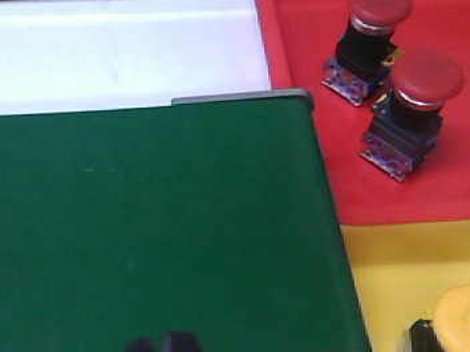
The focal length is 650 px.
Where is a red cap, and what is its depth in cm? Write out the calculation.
Pixel: (380, 1)
Endpoints: (349, 3), (410, 3)
Span in the image = 410 − 349 = 61 px
True span ≈ 3.5 cm
Depth = focal length × true span / span in the image = 650 × 3.5 / 61 = 37.3 cm
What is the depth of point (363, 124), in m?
0.436
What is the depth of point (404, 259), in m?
0.376
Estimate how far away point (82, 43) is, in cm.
48.6
